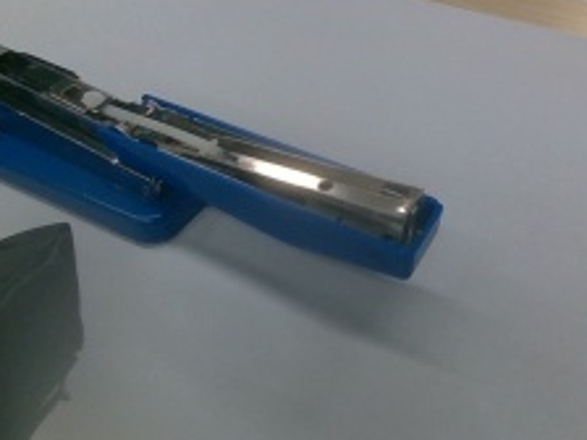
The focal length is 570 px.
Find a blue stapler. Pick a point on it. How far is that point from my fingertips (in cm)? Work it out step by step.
Where the fingertips would meet: at (337, 239), depth ≈ 11.2 cm
Blue stapler: at (132, 161), depth ≈ 19.2 cm
Forward = object depth − fingertip depth = 19.2 − 11.2 = 8.0 cm
Right of the fingertips ≈ -6.3 cm
Down from the fingertips ≈ -2.2 cm
Straight-line distance = √(forward² + right² + down²) = √(8.0² + (-6.3)² + (-2.2)²) = 10.4 cm
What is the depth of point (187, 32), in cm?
30.4
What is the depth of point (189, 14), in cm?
31.8
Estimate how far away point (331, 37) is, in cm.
29.9
